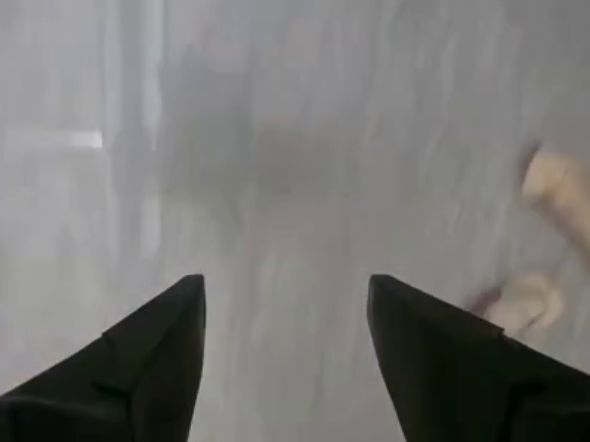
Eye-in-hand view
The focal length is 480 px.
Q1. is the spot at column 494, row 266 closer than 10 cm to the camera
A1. No.

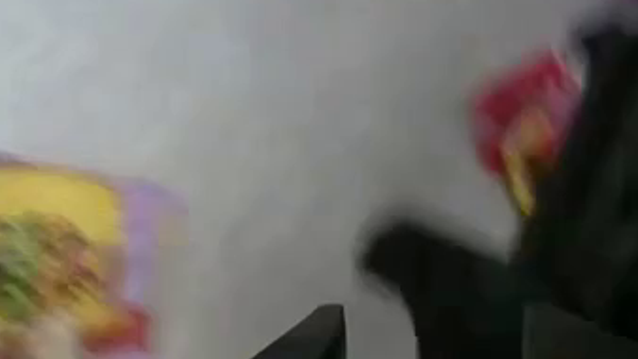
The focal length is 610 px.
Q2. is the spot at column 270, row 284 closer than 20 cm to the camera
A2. No.

